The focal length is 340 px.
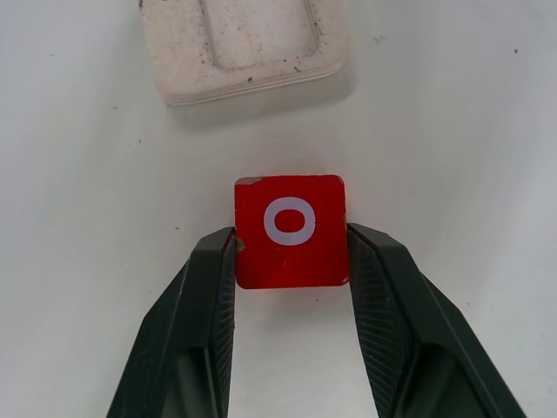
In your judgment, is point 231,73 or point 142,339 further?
point 231,73

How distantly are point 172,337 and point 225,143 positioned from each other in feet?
0.218

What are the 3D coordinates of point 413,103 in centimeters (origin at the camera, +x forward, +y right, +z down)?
(10.9, 4.5, -3.4)

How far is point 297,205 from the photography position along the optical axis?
3.73 inches

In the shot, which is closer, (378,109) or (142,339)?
(142,339)

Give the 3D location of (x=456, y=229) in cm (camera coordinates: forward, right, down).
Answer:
(10.8, 5.8, 0.7)

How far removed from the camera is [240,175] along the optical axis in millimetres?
108

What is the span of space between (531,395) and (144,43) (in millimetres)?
166

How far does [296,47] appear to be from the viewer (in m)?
0.097

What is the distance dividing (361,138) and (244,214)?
0.147ft

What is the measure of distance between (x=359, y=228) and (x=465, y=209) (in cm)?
4.0

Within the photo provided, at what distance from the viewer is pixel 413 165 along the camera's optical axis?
4.28 inches

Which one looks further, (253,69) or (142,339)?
(253,69)

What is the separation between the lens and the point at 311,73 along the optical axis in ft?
0.318

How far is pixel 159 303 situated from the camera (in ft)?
0.220

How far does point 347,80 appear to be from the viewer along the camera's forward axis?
0.109 meters

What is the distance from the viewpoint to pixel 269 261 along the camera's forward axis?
3.68 inches

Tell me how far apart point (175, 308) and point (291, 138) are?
0.065 metres

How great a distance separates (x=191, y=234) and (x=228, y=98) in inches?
1.77

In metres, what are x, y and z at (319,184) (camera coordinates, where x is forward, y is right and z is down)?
(0.096, 0.013, -0.007)

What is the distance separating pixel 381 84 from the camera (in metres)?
0.109
